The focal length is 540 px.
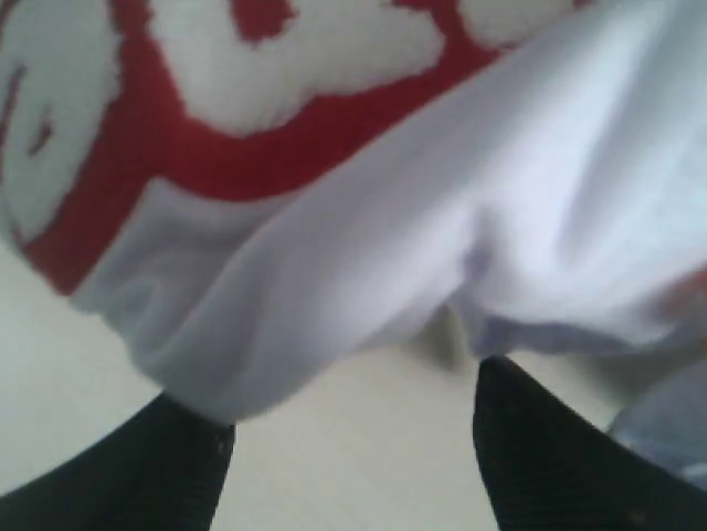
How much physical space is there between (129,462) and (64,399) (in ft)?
0.51

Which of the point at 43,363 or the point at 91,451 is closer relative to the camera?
the point at 91,451

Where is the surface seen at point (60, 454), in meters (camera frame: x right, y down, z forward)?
(-0.113, 0.081, 0.213)

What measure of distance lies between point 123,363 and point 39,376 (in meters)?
0.04

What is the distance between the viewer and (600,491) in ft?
0.23

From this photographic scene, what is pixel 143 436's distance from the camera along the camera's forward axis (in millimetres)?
83

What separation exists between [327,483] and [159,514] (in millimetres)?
93

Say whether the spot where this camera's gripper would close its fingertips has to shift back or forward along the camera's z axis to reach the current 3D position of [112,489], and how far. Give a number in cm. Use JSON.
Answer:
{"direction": "back", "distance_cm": 5.2}

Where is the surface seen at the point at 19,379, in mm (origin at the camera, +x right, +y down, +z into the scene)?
(-130, 53, 215)

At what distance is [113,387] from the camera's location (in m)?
0.20

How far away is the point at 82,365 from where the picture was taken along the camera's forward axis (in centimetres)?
20.0

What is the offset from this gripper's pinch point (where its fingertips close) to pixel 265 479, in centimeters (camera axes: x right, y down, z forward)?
(-2.9, 4.0, 5.2)

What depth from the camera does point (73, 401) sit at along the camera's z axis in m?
0.20

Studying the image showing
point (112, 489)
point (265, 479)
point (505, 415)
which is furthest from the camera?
point (265, 479)

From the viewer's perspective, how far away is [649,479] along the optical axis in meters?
0.07

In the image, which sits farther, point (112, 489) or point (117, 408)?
point (117, 408)

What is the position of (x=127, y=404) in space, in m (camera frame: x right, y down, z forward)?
(-0.079, 0.056, 0.194)

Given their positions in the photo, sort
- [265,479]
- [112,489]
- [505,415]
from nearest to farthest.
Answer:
1. [112,489]
2. [505,415]
3. [265,479]

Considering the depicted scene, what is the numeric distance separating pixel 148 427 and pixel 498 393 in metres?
0.06

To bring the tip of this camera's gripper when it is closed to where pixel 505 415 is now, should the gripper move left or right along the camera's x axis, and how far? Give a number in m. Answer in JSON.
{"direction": "right", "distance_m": 0.026}

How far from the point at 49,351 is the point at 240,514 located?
0.10 meters

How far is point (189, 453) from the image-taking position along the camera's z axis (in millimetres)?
91

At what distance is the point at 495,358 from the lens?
0.375 ft

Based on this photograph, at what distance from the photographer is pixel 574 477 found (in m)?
0.07

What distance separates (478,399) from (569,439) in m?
0.03

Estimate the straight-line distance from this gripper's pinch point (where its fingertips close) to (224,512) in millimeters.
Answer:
92

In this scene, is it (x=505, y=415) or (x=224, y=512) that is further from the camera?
(x=224, y=512)
